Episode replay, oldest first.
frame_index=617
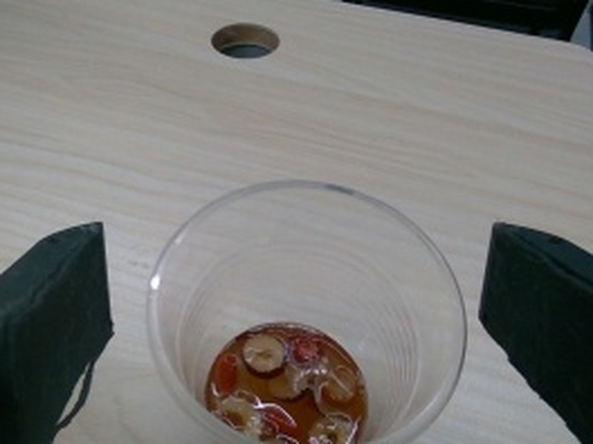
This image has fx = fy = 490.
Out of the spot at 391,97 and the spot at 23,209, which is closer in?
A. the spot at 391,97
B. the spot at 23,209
B
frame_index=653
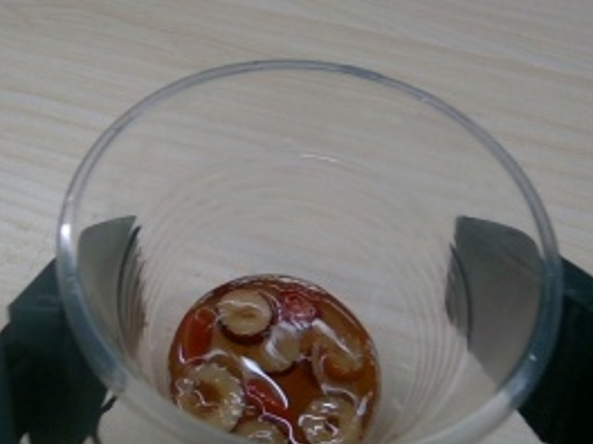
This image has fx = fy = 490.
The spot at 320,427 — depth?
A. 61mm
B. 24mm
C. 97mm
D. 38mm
C
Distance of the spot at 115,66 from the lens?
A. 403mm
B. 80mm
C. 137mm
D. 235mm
D
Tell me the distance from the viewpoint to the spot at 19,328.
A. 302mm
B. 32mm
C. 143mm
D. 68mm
D
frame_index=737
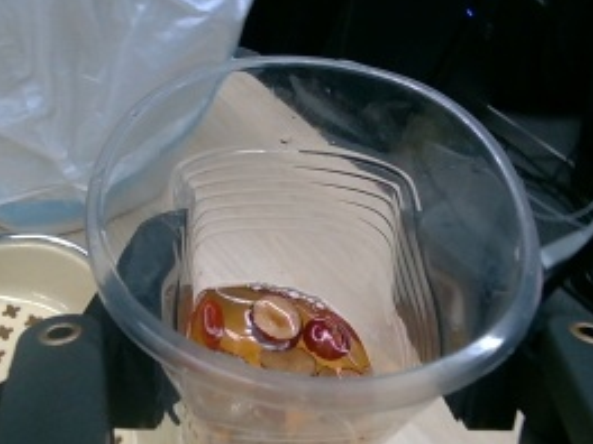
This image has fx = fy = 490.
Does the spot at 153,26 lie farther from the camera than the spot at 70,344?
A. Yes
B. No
A
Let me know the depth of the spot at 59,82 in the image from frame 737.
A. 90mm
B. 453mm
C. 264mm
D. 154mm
C
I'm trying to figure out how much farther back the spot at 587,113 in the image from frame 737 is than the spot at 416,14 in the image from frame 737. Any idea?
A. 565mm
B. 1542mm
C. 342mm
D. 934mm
C
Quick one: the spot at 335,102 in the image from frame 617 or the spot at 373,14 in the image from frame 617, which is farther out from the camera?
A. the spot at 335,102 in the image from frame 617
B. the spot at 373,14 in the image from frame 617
B
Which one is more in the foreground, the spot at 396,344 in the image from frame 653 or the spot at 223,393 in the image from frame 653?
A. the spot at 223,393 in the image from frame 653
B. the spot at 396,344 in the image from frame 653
A
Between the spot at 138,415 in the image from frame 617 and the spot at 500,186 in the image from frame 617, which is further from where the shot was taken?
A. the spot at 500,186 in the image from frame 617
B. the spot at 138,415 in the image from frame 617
A
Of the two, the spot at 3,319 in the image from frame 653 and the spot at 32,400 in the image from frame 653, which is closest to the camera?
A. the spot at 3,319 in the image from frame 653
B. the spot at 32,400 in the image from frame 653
B
